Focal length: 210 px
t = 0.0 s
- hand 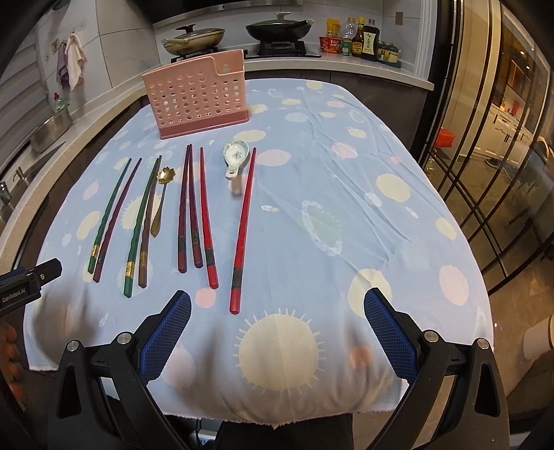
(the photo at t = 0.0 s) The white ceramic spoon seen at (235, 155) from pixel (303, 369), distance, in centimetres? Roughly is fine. roughly 27cm
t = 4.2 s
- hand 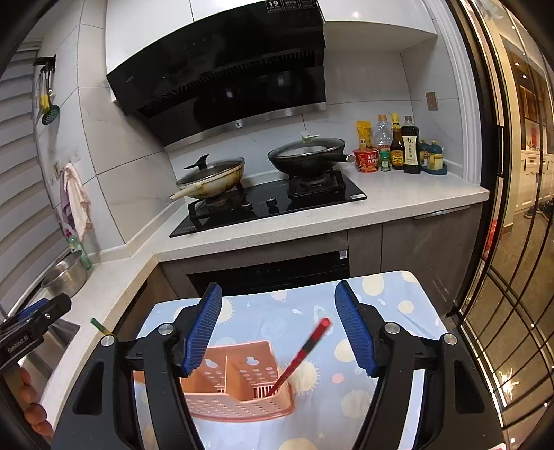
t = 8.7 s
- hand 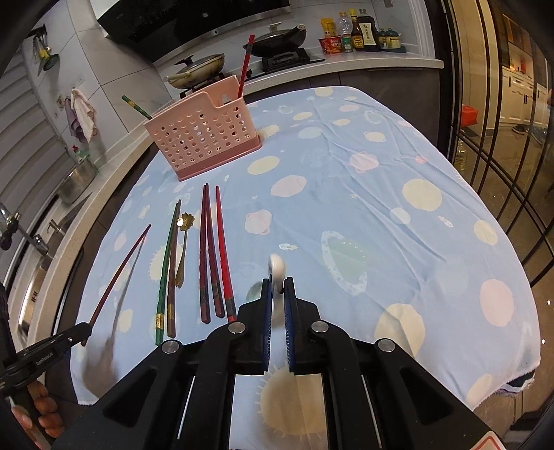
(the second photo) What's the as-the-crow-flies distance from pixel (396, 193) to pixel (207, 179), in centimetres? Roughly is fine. roughly 70cm
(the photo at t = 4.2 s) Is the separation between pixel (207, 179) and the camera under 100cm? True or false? true
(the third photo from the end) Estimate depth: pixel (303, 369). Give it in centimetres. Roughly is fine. roughly 13cm
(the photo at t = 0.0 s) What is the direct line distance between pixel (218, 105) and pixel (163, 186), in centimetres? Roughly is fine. roughly 19cm
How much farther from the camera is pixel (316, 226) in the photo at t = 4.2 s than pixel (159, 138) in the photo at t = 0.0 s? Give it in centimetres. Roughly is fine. 26cm
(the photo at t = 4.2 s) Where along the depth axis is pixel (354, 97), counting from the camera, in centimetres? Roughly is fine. roughly 91cm
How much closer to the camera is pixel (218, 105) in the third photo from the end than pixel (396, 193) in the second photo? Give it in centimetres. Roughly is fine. 34cm
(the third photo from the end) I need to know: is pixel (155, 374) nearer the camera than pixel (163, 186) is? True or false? true
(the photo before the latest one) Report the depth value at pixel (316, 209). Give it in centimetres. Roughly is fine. roughly 69cm
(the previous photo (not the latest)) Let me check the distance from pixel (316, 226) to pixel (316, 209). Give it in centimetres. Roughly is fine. roughly 9cm
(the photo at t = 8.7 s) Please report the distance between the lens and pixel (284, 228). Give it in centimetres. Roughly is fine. roughly 23cm
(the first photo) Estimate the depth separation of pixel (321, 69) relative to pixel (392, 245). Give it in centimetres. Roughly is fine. roughly 44cm
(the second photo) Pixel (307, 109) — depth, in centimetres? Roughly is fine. roughly 92cm
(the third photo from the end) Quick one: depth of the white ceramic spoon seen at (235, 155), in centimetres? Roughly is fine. roughly 29cm
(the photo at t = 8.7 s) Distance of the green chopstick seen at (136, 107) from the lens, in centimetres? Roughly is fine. roughly 30cm
